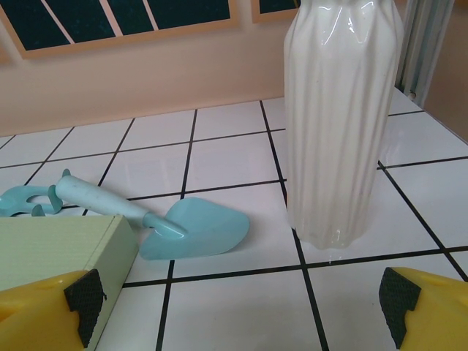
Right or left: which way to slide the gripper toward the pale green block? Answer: left
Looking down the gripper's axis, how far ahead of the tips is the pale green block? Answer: 0.089 m
